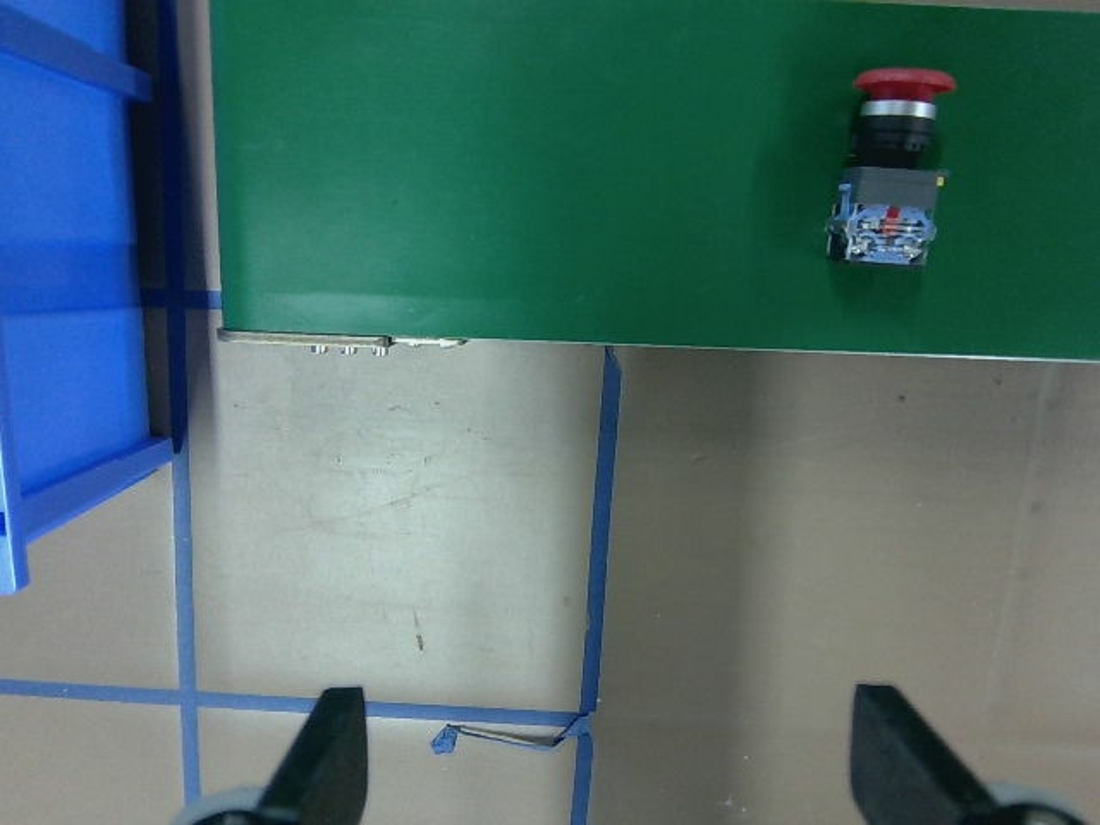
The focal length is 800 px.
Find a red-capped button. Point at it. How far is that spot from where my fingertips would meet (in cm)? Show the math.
Where the fingertips would meet: pixel (616, 701), depth ≈ 16.0 cm
Red-capped button: pixel (887, 85), depth ≈ 33.1 cm
Forward = object depth - fingertip depth = 33.1 - 16.0 = 17.1 cm
Right of the fingertips ≈ 12.6 cm
Down from the fingertips ≈ -19.5 cm
Straight-line distance = √(forward² + right² + down²) = √(17.1² + 12.6² + (-19.5)²) = 28.8 cm
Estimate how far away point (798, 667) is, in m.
0.472
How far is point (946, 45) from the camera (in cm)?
34.2
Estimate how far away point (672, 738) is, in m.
0.481
